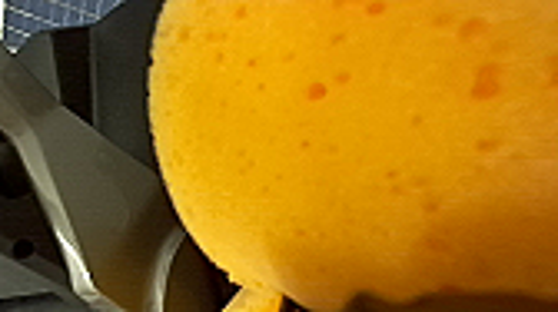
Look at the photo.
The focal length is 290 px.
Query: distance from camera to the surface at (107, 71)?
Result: 339 millimetres
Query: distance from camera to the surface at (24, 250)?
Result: 133 millimetres
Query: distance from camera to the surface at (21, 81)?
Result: 148 millimetres
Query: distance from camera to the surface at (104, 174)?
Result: 162 millimetres
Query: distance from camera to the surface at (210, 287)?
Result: 184 millimetres
